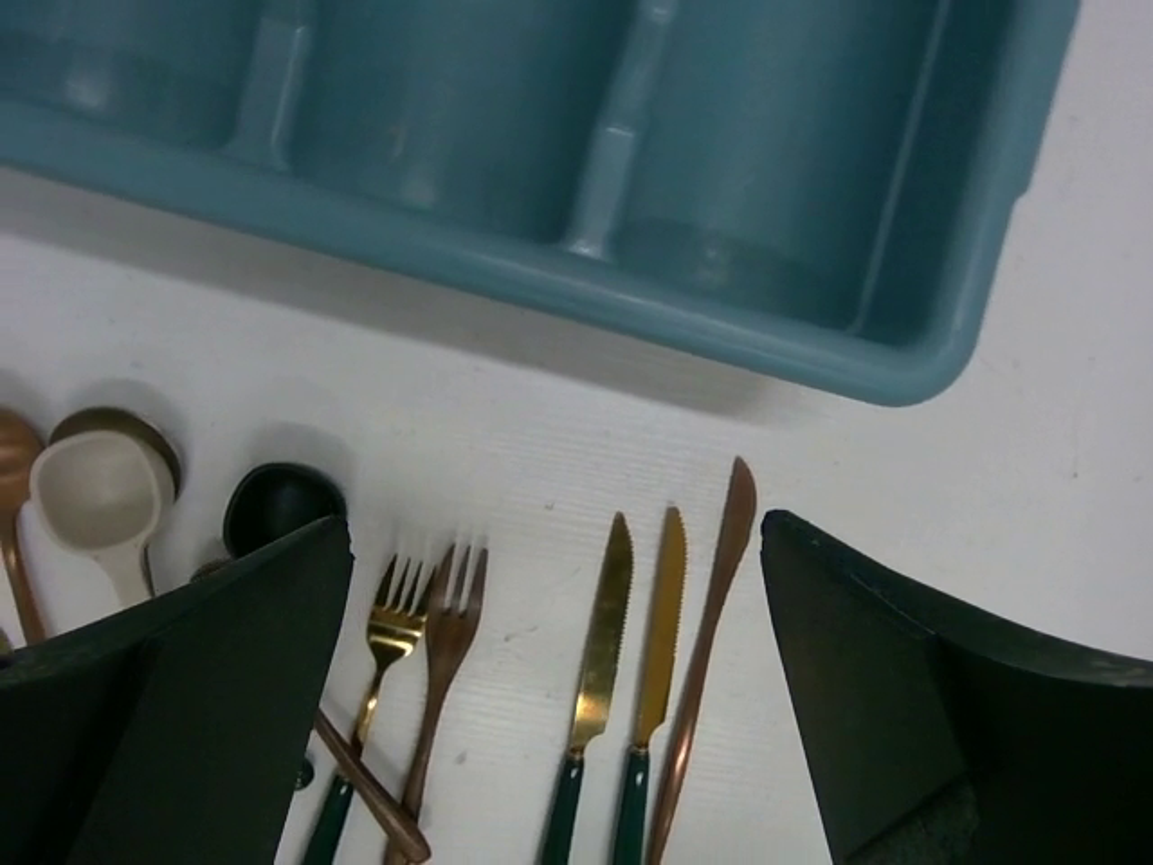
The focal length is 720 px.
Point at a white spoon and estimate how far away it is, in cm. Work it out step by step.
Pixel: (101, 485)
Edges: (71, 551), (159, 458)
Size in pixels = sqrt((159 - 71)**2 + (551 - 458)**2) = 128 px
Actual size ~ 5.0 cm
Distance = focal length * actual size / size in pixels = 720 * 5.0 / 128 = 28.1 cm
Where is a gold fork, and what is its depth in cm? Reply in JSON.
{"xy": [399, 613], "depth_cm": 31.3}
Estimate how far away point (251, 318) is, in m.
0.296
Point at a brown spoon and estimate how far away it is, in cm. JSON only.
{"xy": [22, 446], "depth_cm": 27.5}
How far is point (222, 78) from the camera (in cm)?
27.2
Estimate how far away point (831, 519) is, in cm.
34.1
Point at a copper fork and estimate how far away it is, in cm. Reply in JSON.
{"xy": [454, 613], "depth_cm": 31.6}
